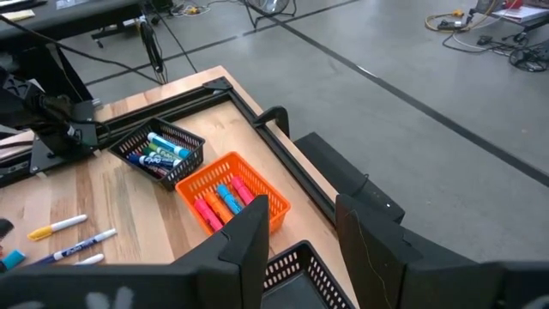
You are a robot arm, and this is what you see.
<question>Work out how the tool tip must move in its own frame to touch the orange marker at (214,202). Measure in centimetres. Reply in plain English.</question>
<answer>The TCP reaches the orange marker at (214,202) after a tool-frame translation of 10.9 centimeters to the left, 17.3 centimeters down and 29.8 centimeters forward.</answer>
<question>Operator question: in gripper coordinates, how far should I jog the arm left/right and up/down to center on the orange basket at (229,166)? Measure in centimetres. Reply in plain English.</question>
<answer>The in-plane displacement from the gripper axis to the orange basket at (229,166) amounts to 9.0 centimeters to the left and 13.0 centimeters down.</answer>
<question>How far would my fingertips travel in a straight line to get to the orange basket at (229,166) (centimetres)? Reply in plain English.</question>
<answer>Right now, the orange basket is 37.8 centimeters from the gripper tips.</answer>
